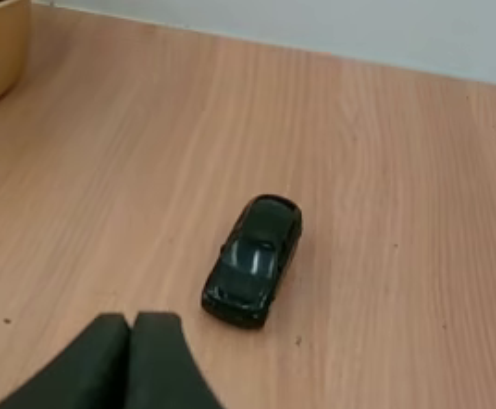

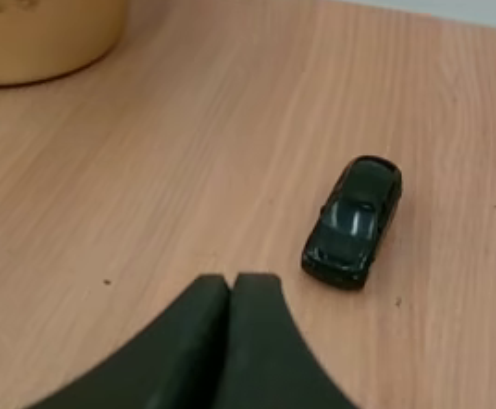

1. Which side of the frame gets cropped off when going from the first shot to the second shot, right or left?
right
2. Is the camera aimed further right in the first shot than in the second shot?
yes
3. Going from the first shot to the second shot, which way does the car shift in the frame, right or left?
right
